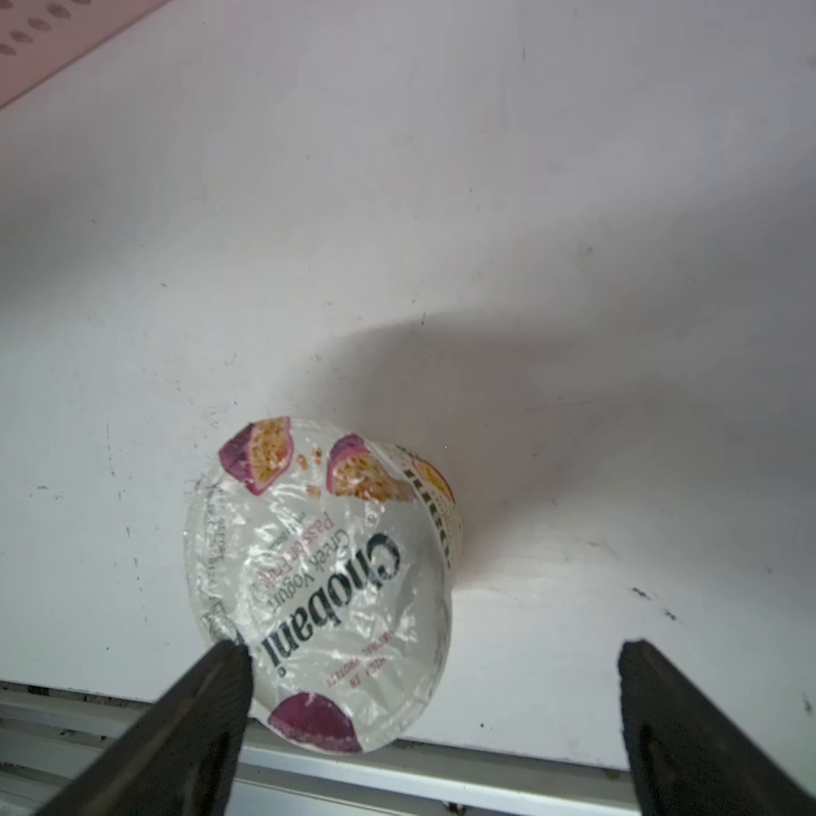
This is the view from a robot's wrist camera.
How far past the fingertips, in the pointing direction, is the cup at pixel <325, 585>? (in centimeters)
Roughly 4 centimeters.
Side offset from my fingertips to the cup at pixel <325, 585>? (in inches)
Left 1 inch.
